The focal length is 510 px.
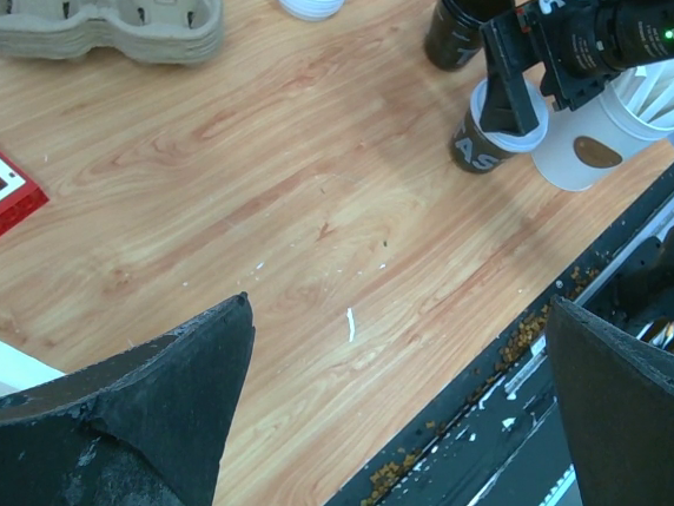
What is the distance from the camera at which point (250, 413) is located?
47.5cm

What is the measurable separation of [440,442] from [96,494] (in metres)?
0.471

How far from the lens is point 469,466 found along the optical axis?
49.5 cm

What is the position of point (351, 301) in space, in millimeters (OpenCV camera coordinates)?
(16, 49, 524)

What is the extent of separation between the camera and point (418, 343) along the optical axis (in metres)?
0.524

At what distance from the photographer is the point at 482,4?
0.591 m

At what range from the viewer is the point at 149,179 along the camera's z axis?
1.713 ft

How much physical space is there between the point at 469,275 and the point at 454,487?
219 millimetres

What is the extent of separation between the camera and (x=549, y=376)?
54.1 cm

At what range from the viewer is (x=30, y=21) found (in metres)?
0.463

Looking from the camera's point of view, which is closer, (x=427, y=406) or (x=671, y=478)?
(x=671, y=478)

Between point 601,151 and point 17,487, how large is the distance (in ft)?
1.952

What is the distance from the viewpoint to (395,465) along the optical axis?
49.0 centimetres

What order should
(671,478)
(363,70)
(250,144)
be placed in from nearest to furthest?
1. (671,478)
2. (250,144)
3. (363,70)

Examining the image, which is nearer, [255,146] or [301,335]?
[301,335]

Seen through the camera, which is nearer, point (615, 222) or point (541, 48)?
point (541, 48)

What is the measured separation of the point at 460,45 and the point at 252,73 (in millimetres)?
241

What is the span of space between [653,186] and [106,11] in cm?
68.3

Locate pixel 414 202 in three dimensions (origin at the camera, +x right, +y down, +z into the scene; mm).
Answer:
(88, -58, 573)

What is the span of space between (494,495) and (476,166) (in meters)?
0.350

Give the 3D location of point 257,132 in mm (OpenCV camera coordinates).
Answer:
(-83, -129, 561)

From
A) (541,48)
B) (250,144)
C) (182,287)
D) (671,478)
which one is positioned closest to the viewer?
(671,478)

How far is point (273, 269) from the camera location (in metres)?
0.519
